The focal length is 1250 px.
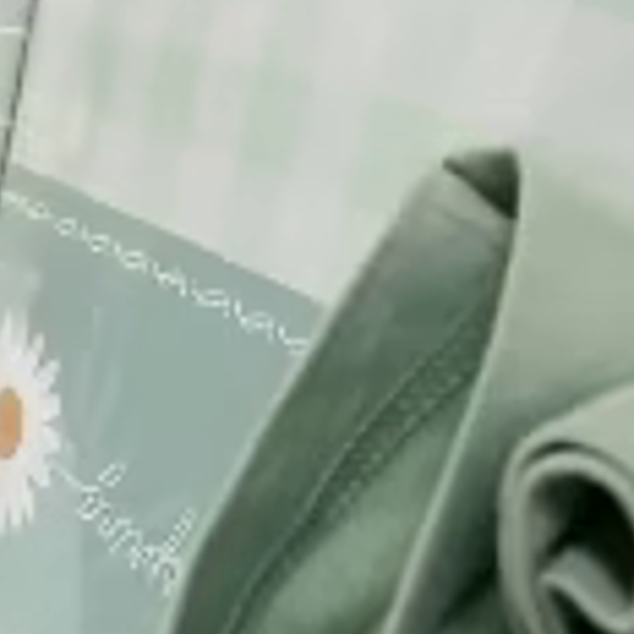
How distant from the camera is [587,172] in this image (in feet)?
1.32

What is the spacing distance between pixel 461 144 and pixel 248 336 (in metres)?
0.14

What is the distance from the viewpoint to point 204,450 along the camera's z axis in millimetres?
555

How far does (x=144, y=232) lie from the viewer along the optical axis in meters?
0.61

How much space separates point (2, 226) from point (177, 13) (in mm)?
198

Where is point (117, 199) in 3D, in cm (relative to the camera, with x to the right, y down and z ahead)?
(-9.8, -5.7, 63.0)

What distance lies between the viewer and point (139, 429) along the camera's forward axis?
0.60m

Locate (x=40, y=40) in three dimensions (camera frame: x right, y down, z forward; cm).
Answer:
(-14.8, -14.7, 70.5)

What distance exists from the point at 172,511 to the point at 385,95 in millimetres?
214

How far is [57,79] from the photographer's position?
0.69 meters

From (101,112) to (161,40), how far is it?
63mm

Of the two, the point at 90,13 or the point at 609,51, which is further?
the point at 90,13

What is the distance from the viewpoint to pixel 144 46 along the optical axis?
617 mm

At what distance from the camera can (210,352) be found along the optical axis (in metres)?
0.56

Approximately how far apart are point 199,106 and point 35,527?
0.823ft

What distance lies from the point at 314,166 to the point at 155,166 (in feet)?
0.40

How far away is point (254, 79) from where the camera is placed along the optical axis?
0.55 meters

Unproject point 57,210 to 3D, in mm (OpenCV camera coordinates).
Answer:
(-138, -56, 681)

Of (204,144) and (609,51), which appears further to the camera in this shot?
(204,144)

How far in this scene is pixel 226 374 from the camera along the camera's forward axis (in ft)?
1.79

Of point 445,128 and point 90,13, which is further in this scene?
point 90,13
